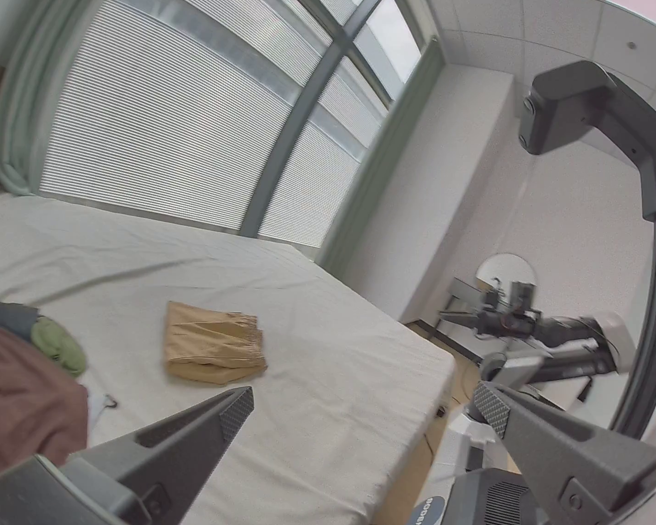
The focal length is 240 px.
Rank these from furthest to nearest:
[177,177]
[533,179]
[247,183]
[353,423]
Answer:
[533,179] > [247,183] > [177,177] > [353,423]

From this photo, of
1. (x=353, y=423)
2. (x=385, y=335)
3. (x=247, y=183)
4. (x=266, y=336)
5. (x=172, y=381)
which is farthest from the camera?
(x=247, y=183)

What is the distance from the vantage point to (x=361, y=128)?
6.434ft

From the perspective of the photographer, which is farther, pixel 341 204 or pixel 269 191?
pixel 341 204

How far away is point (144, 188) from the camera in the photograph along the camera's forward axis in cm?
112.3

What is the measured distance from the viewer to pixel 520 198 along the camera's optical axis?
2.141 metres

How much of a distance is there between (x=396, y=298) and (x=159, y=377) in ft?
6.891

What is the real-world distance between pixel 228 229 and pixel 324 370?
53.14 inches

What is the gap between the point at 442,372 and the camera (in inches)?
35.81

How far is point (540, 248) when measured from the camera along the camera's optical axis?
78.99 inches

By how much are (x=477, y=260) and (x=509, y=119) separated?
1.775 metres

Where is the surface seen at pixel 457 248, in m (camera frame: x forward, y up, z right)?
(2.513, 0.167, 1.499)

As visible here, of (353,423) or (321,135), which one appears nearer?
(353,423)

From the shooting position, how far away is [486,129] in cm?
183.6

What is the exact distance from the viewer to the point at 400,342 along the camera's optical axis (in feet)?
3.418

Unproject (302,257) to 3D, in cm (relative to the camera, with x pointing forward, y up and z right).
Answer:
(178.0, 4.1, -19.2)

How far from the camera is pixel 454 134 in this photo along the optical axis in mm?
2007

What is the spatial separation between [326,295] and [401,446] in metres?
0.847

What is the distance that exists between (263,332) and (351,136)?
1.828m

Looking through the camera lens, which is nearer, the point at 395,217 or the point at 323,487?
the point at 323,487

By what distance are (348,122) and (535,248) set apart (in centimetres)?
236.0

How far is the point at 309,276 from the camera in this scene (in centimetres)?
142.5

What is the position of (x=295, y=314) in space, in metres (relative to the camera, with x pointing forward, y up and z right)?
(0.904, -0.197, -0.127)
